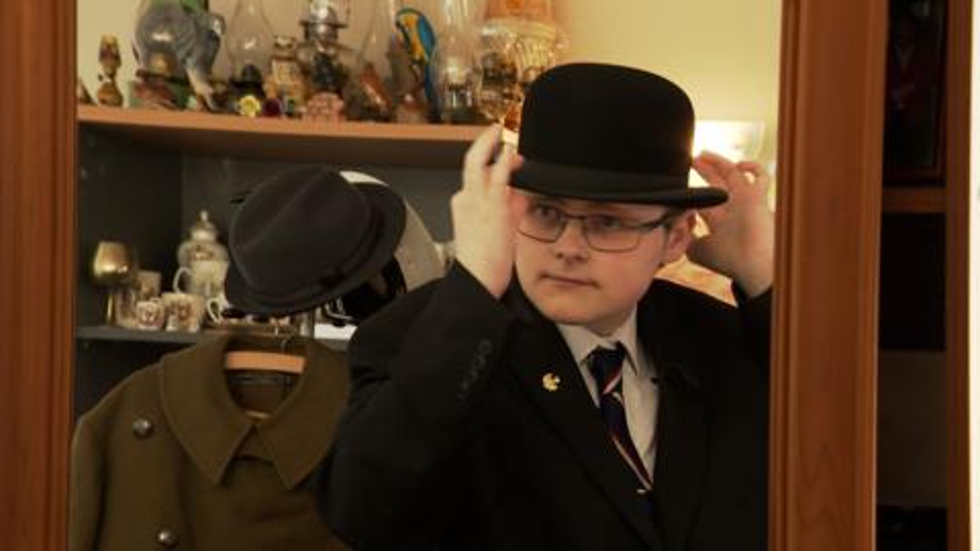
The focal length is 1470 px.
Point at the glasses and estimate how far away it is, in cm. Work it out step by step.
Pixel: (591, 227)
Endpoints: (521, 221), (668, 223)
Size in the image = sqrt((668 - 521)^2 + (223 - 221)^2) = 147 px
Real size: about 19.0 cm
Depth = focal length * real size / size in the image = 1470 * 19.0 / 147 = 190.0 cm
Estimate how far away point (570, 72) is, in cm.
190.4
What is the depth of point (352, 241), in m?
1.94
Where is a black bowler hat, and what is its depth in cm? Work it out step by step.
Pixel: (609, 137)
Endpoints: (521, 115), (725, 194)
Size in the image = sqrt((725 - 521)^2 + (194 - 115)^2) = 219 px
Real size: about 28.2 cm
Depth = focal length * real size / size in the image = 1470 * 28.2 / 219 = 189.3 cm
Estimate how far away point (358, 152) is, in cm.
193.0
